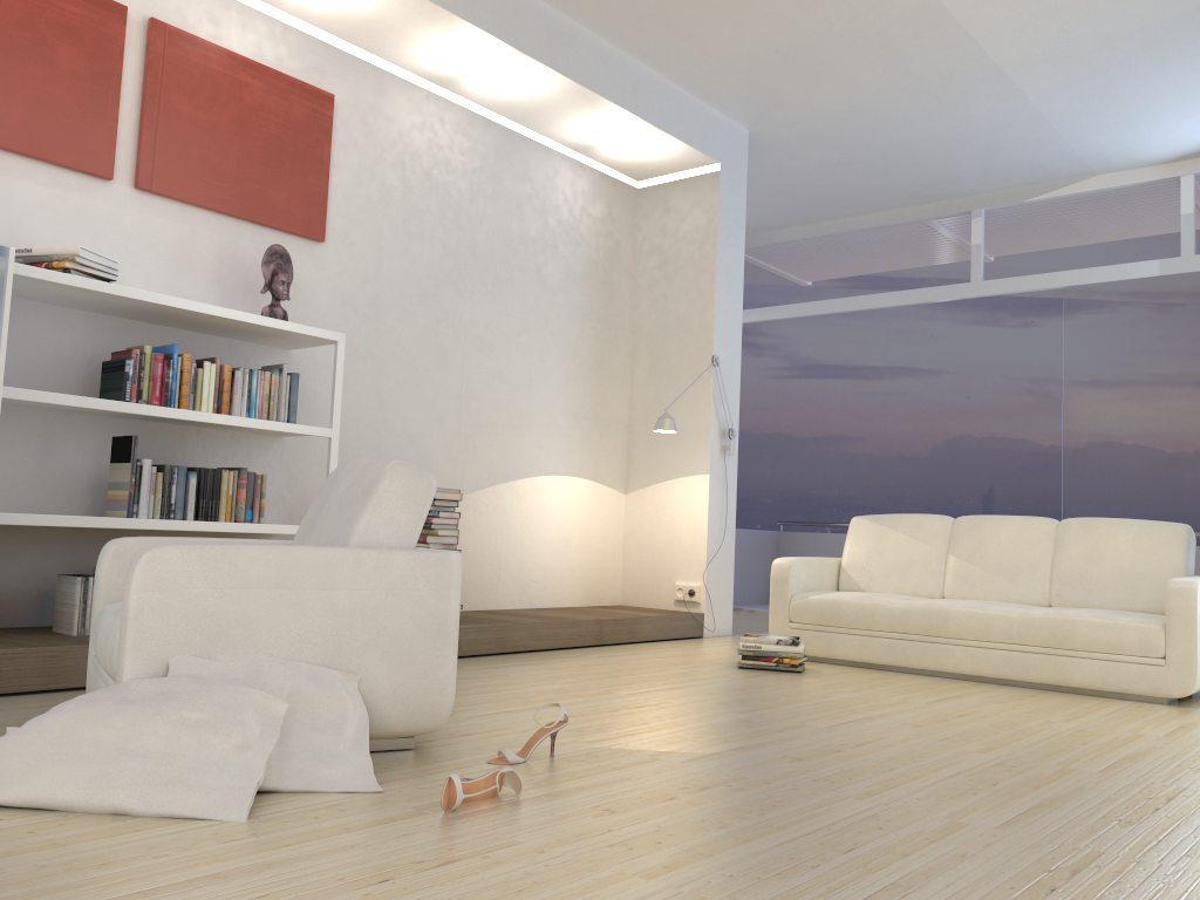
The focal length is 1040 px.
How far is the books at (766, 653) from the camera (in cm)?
537.9
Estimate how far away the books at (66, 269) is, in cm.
421.2
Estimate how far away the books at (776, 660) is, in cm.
536.9
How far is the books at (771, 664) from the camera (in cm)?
537.7
